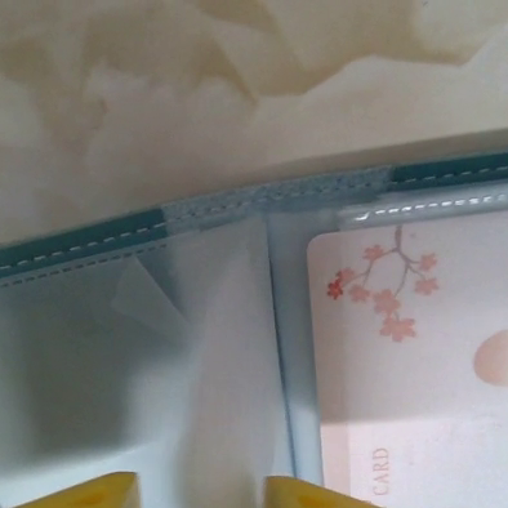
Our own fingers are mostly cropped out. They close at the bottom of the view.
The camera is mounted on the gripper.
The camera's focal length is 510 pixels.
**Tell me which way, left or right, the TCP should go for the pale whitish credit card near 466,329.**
Right

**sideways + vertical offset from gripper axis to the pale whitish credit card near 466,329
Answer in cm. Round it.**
Right by 5cm / up by 3cm

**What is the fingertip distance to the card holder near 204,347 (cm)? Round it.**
3cm

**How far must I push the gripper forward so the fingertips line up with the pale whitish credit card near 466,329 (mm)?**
13mm

